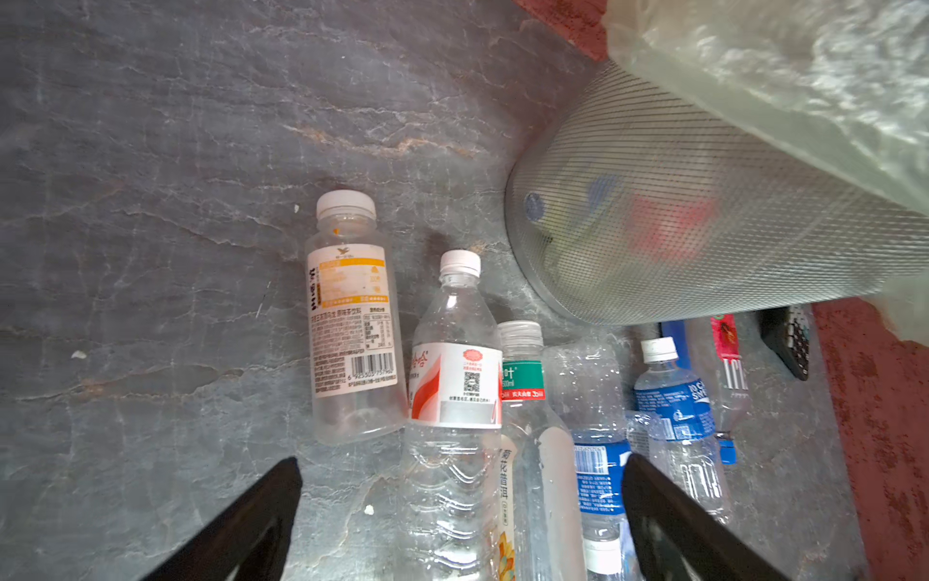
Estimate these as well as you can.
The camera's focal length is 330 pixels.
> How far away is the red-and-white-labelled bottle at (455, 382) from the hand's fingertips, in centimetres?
11.4 cm, roughly.
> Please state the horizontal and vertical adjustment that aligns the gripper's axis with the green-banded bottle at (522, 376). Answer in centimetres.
The sideways and vertical offset from the gripper's axis to the green-banded bottle at (522, 376) is 4.7 cm to the right and 8.3 cm down.
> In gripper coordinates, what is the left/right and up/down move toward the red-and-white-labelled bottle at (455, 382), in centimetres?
You'd move 0.4 cm to the left and 5.7 cm down.
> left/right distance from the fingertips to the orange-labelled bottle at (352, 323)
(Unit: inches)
Approximately 2.5 in to the left.
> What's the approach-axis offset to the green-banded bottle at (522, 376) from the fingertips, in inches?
5.2 in forward.
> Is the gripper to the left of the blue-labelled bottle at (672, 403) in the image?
Yes
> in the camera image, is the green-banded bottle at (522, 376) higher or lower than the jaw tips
In the camera image, the green-banded bottle at (522, 376) appears higher than the jaw tips.
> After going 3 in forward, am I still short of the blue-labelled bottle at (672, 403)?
Yes
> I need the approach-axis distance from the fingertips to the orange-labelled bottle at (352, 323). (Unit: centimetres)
Roughly 10.2 cm ahead of the tips.
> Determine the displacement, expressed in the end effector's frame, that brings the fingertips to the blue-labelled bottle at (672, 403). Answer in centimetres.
The TCP reaches the blue-labelled bottle at (672, 403) after a tool-frame translation of 20.4 cm to the right, 14.6 cm down and 17.0 cm forward.
